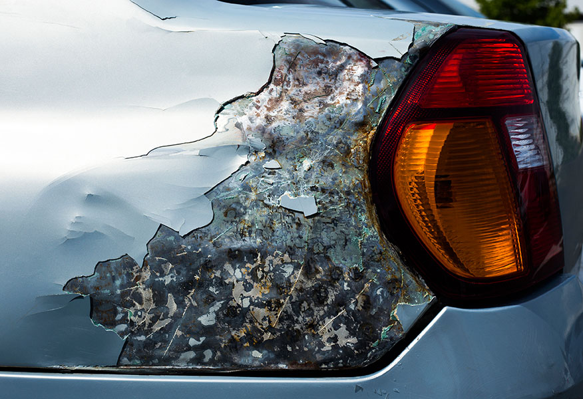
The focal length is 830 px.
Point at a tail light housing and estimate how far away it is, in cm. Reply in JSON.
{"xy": [470, 170], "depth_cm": 100.3}
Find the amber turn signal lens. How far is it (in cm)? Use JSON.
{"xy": [460, 196], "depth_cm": 100.2}
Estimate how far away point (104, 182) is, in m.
1.028
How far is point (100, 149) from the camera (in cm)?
104.2
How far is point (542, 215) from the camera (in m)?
1.060
